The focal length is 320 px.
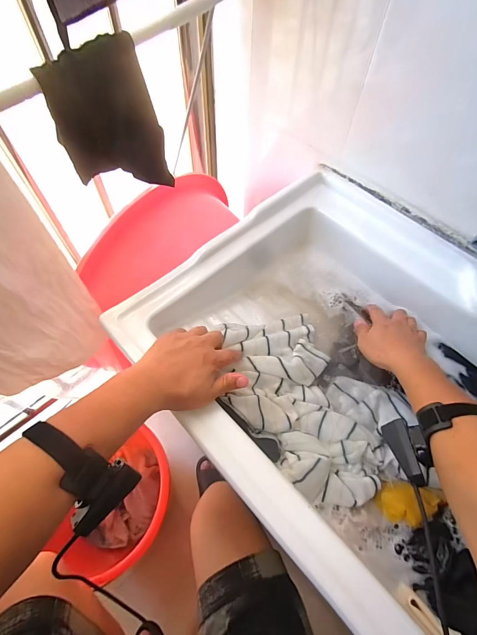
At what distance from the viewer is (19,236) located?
0.425 m

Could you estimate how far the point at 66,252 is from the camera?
63.3 centimetres

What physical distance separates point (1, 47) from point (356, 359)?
27.18 inches

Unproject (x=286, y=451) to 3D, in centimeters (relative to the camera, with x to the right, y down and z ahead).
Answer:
(6.8, 19.1, 45.6)

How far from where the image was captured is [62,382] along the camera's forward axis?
0.976 metres

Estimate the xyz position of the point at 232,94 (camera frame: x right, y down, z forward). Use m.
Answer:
(-0.014, -0.531, 0.764)

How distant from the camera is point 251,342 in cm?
51.7

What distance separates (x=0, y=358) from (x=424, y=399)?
24.00 inches

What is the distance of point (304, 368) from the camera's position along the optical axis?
0.509 meters

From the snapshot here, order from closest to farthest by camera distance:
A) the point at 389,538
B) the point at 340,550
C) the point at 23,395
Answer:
the point at 340,550 → the point at 389,538 → the point at 23,395

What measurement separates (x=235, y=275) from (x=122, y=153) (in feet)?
0.859

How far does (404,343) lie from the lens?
0.467 meters

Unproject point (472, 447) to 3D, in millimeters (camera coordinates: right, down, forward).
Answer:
(220, 122, 301)

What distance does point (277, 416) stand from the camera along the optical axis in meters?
0.459

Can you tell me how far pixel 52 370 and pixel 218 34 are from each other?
74.2 cm

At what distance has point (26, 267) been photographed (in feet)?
1.474

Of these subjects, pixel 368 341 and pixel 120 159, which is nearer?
pixel 120 159

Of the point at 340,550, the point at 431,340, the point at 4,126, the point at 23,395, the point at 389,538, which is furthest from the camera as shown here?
the point at 23,395

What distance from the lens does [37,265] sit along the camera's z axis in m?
0.458

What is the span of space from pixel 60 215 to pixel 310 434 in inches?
22.69

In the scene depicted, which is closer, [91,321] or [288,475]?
[288,475]

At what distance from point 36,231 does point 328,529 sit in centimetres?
51.7

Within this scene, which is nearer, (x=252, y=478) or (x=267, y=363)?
(x=252, y=478)
